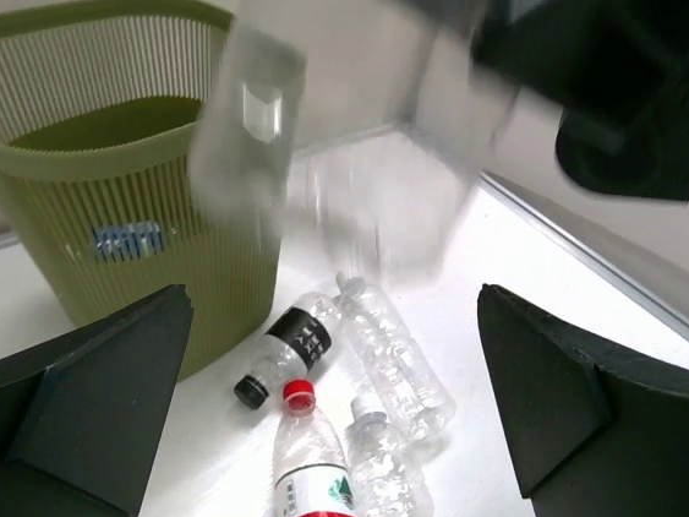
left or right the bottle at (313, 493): Left
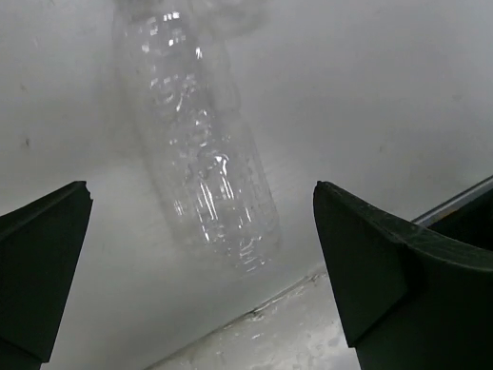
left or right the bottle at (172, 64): Left
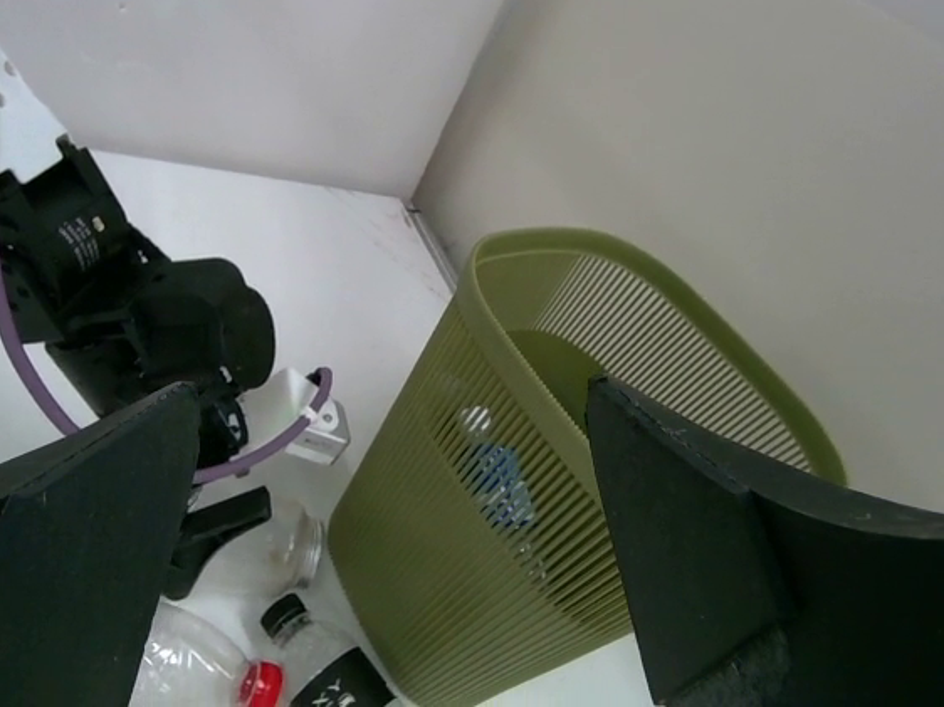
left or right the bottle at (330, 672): Left
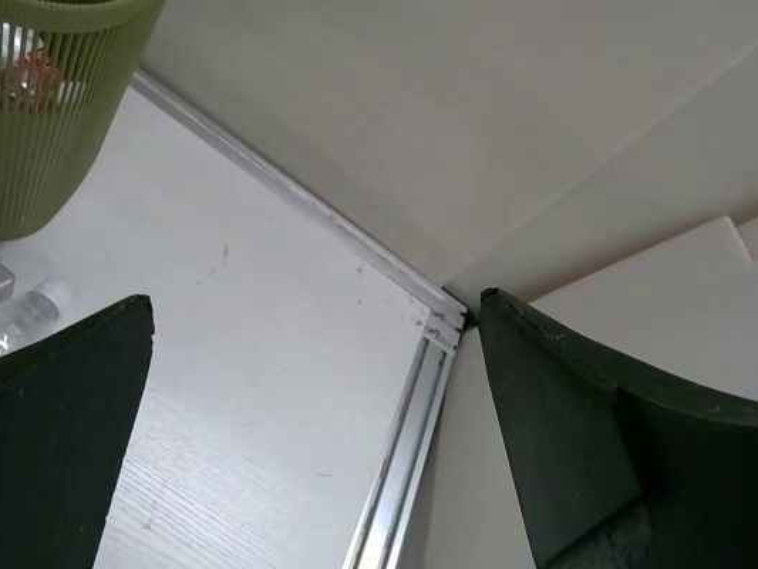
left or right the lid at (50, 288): Left
